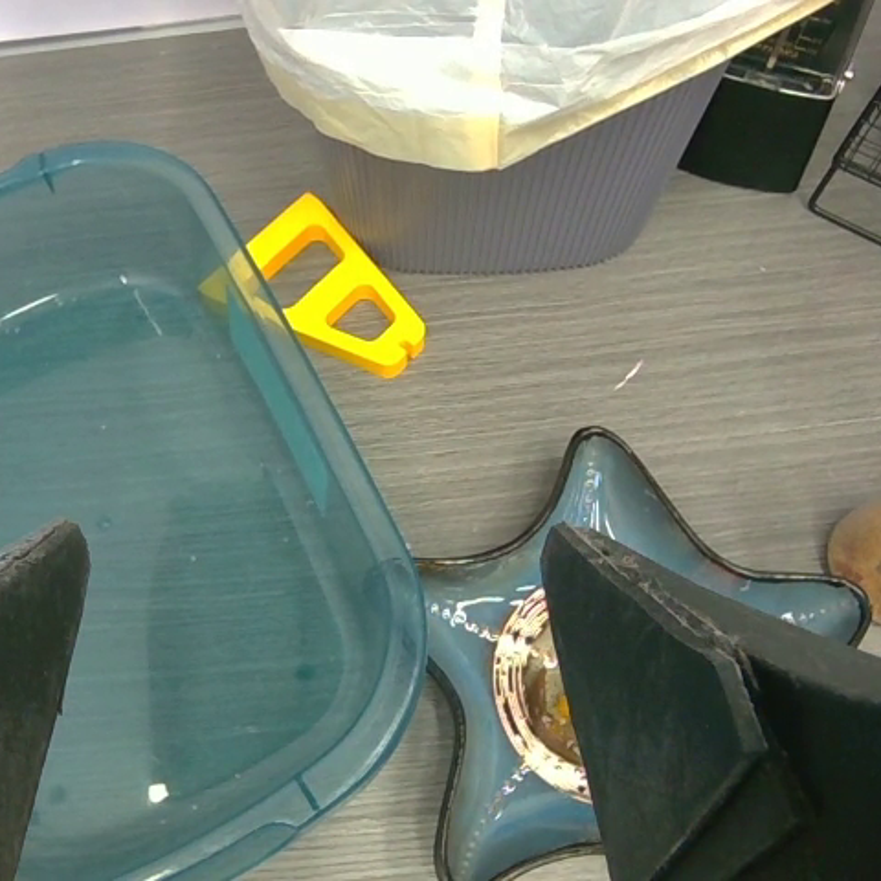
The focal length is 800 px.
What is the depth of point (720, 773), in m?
0.085
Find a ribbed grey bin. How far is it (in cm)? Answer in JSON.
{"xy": [538, 215], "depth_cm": 42.9}
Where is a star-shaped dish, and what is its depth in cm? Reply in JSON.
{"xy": [516, 817], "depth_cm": 33.3}
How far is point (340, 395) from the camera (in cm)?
45.0
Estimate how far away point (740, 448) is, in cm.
42.0
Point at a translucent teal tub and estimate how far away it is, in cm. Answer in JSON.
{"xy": [24, 366], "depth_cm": 47.5}
